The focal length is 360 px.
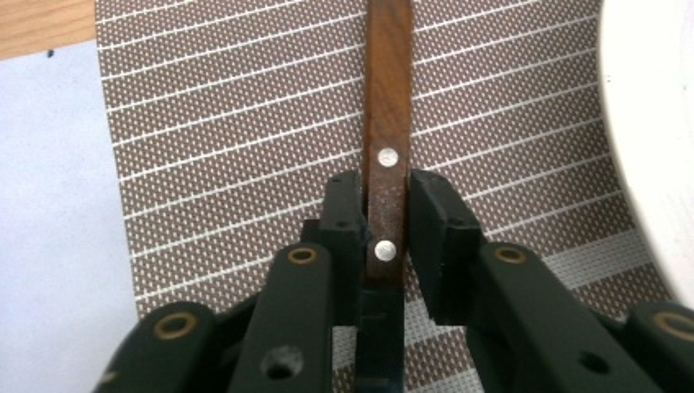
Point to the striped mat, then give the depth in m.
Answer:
(246, 148), 0.118 m

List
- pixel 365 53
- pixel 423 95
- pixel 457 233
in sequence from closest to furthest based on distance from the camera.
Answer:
1. pixel 457 233
2. pixel 365 53
3. pixel 423 95

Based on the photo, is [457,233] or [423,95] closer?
[457,233]

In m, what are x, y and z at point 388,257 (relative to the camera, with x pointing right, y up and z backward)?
(0.011, -0.016, -0.094)

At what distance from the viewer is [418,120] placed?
12.1 centimetres

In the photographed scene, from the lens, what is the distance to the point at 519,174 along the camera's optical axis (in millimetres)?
117

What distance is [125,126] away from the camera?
12.0 cm

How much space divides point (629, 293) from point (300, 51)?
0.437ft

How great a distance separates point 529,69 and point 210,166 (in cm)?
11.6

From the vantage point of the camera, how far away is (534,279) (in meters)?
0.065

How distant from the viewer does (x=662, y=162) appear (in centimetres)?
8.2

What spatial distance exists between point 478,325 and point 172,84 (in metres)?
0.122

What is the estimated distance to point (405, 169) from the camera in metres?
0.097

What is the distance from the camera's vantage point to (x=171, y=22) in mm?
132

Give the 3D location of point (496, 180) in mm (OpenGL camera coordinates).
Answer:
(49, 5, -116)

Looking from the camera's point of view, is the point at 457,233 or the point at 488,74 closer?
the point at 457,233

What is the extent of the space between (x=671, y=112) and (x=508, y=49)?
5.6 centimetres

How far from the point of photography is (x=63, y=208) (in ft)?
0.371

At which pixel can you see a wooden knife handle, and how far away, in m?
(387, 123), 0.097 m
